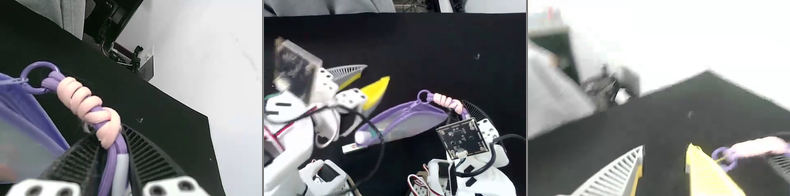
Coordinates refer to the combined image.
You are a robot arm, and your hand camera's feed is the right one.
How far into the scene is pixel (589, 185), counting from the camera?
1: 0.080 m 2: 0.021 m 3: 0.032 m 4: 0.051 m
1
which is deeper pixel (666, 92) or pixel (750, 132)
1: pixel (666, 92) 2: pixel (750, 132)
1
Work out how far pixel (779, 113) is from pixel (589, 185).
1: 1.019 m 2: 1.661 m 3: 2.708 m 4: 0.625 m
4
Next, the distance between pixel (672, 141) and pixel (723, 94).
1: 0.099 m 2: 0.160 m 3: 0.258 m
3
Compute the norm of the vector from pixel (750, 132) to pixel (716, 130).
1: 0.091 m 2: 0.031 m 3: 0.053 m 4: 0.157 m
1
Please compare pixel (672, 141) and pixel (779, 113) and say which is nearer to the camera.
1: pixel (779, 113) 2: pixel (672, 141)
2
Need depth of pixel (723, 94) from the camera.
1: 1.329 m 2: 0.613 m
2
